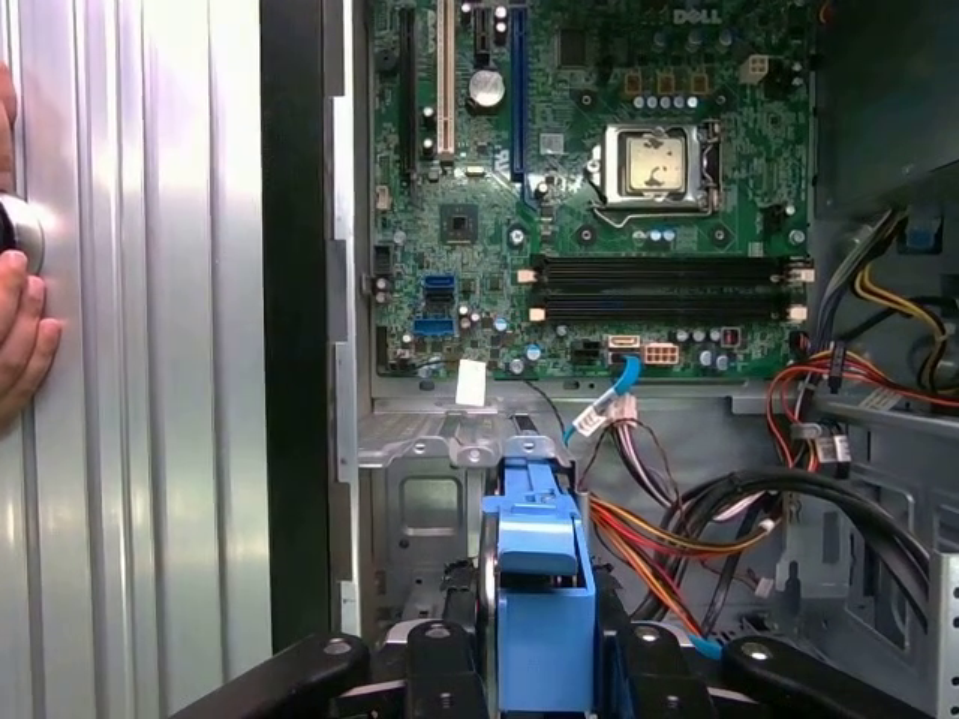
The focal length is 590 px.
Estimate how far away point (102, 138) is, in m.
0.350
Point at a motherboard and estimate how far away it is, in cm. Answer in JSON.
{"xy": [591, 187], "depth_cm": 33.2}
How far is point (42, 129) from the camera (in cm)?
35.0
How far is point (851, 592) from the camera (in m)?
0.336
